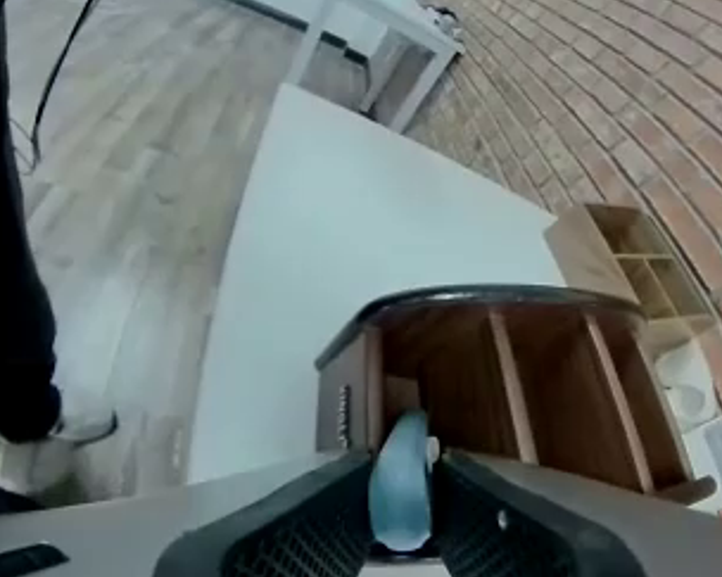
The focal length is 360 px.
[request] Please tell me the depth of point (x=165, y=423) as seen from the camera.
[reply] Looks like 78.5 centimeters.
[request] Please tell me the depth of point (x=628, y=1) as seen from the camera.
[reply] Looks like 56.7 centimeters.
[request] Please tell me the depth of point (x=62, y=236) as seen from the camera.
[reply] Looks like 89.1 centimeters.
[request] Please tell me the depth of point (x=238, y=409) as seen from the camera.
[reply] Looks like 16.8 centimeters.
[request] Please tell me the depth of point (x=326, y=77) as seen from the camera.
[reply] Looks like 225.3 centimeters.
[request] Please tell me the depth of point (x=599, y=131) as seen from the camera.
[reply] Looks like 61.9 centimeters.
